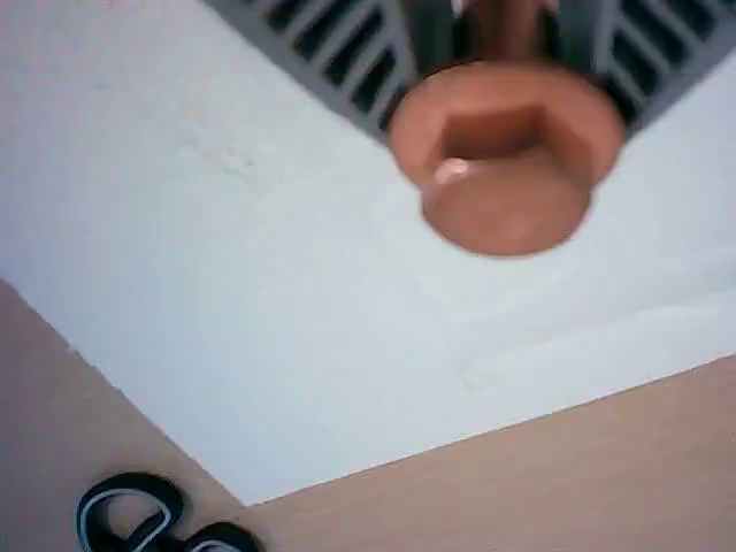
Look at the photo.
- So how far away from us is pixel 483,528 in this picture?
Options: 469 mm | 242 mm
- 242 mm
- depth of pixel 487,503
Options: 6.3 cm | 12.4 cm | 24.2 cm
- 24.2 cm
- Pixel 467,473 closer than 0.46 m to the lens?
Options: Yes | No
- Yes
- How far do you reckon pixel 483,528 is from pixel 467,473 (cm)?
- 2.6 cm
